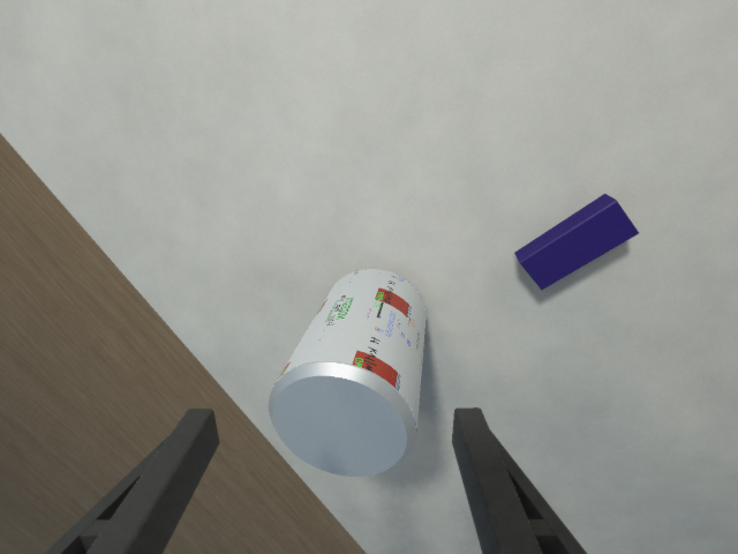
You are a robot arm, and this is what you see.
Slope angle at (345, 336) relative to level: 90°
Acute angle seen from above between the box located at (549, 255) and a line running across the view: 43°
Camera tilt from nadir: 28°
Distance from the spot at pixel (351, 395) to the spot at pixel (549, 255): 0.140 m
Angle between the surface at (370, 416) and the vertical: 90°
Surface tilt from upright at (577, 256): 90°
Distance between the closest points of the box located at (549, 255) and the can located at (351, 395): 0.067 m
